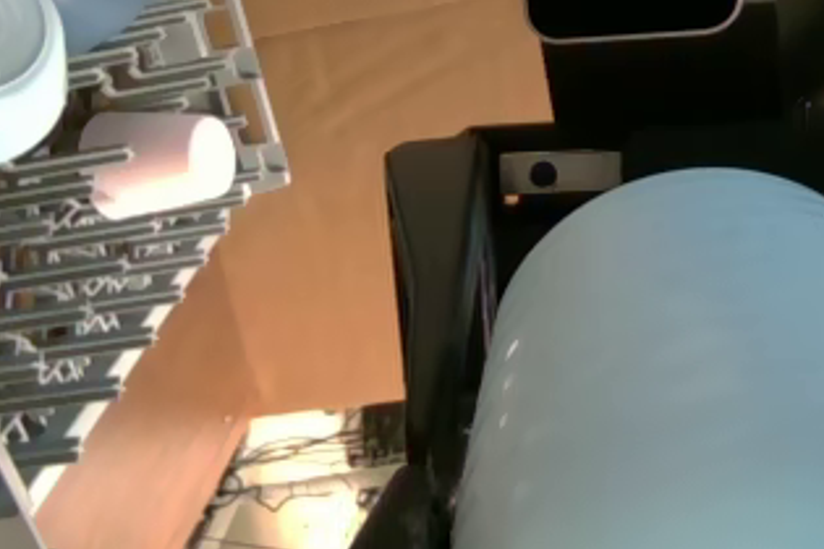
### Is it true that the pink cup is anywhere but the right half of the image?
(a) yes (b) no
(a) yes

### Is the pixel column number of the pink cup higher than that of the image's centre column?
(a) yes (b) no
(b) no

